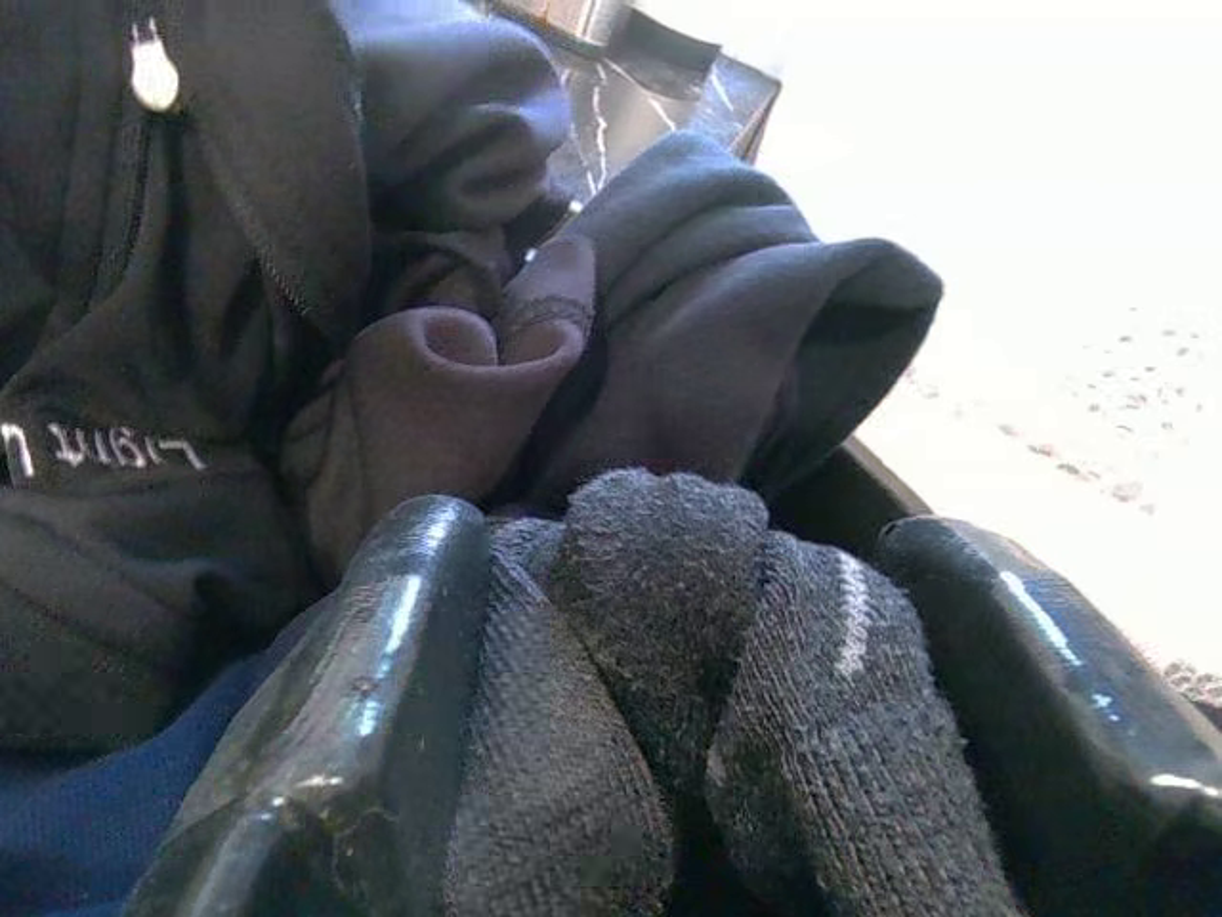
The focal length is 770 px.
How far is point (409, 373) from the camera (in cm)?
13.6
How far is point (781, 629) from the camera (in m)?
0.07
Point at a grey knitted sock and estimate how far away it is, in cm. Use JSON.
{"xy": [842, 791], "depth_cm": 6.1}
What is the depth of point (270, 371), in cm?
13.9
